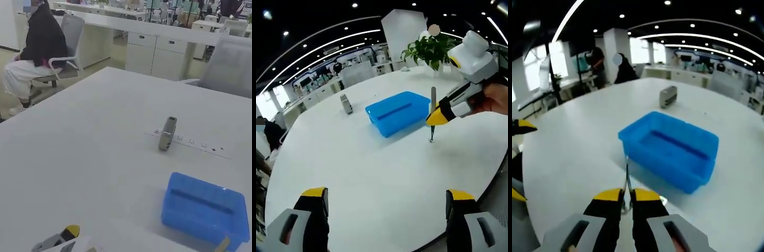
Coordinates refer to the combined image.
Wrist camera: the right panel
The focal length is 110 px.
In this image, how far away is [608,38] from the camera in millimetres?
2869

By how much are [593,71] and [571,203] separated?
247.0cm

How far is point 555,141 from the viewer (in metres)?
0.264

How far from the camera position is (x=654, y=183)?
0.169 m

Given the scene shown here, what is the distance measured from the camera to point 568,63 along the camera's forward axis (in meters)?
2.884

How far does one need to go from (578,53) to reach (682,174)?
193.4 cm

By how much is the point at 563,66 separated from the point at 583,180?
420.1 cm

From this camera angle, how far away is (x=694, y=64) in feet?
12.692

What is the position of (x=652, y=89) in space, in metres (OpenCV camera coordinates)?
(0.097, -0.233, 0.671)

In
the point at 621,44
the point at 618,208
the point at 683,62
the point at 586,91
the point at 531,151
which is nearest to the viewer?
the point at 618,208

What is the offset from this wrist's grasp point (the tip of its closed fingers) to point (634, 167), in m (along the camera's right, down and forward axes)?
(0.004, 0.008, 0.078)

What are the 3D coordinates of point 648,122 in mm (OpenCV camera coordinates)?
(26, -8, 263)

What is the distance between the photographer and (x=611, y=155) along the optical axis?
0.738ft

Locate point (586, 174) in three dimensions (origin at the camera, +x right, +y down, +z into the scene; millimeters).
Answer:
(-97, 92, 181)

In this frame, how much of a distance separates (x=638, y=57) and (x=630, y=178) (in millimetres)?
5291

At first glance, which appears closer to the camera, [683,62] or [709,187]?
[709,187]

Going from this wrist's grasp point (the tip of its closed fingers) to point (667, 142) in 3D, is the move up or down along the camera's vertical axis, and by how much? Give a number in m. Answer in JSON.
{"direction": "up", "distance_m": 0.033}

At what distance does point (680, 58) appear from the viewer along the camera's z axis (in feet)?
13.450

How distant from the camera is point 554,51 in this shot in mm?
2288

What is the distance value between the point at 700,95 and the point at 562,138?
72.9 cm

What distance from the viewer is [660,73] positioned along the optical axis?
10.233 ft

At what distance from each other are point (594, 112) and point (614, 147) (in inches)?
8.99

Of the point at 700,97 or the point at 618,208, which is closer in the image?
the point at 618,208

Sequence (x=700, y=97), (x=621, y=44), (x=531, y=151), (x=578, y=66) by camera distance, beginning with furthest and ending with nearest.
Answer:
(x=621, y=44)
(x=578, y=66)
(x=700, y=97)
(x=531, y=151)

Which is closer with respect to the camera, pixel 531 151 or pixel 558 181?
pixel 558 181

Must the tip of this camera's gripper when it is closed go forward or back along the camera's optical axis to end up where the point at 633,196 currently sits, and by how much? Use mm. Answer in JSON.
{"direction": "back", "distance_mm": 39}

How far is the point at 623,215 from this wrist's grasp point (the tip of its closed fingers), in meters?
0.059
